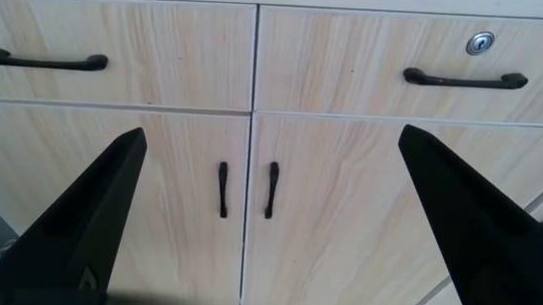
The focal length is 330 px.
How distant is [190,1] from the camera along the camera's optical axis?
30.0 centimetres

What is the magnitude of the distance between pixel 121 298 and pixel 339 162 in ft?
2.520

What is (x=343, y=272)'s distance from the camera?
806 mm

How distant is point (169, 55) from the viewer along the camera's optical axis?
0.339 m

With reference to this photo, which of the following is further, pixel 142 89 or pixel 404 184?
pixel 404 184

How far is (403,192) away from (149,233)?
0.491m

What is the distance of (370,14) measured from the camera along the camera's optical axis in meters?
0.323

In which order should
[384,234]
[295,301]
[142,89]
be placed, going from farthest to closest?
1. [295,301]
2. [384,234]
3. [142,89]

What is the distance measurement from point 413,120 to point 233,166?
0.840 ft

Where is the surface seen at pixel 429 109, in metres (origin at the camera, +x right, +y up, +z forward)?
(0.198, 0.055, 0.426)

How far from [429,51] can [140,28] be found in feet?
0.989

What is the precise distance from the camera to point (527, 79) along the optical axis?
0.383 metres

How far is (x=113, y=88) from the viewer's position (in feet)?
1.215

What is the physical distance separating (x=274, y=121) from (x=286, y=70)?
7.7 centimetres

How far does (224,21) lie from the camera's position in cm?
31.4

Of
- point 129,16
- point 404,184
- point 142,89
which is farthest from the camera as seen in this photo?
point 404,184

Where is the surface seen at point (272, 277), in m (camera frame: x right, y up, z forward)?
(0.001, -0.309, 0.814)

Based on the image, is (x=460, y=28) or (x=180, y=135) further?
(x=180, y=135)

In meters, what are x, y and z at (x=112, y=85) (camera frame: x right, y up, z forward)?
(-0.185, 0.078, 0.367)

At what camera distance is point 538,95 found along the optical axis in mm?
418

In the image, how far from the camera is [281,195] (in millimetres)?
553

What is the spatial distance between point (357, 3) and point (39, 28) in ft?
1.030

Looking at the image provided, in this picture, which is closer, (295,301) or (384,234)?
(384,234)
